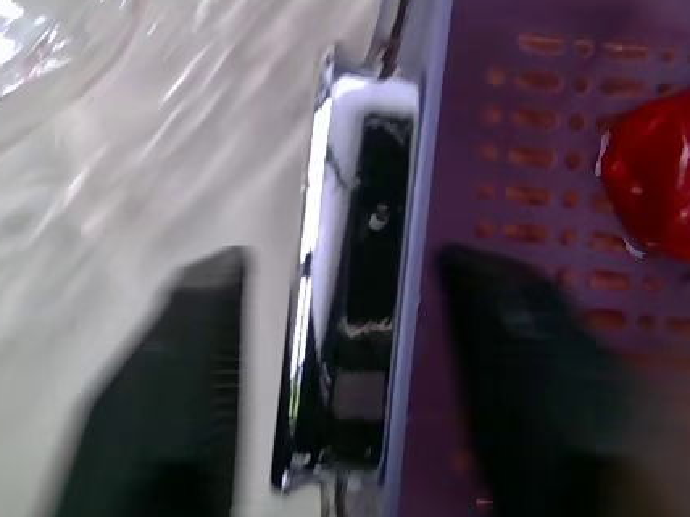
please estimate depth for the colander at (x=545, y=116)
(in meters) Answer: Roughly 0.130 meters.
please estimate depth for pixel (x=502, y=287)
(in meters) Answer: Roughly 0.086 meters.
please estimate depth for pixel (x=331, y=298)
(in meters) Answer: Roughly 0.078 meters.
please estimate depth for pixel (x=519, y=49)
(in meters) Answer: Roughly 0.127 meters.
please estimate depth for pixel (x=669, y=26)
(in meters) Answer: Roughly 0.130 meters.
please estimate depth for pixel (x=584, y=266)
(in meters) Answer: Roughly 0.133 meters.
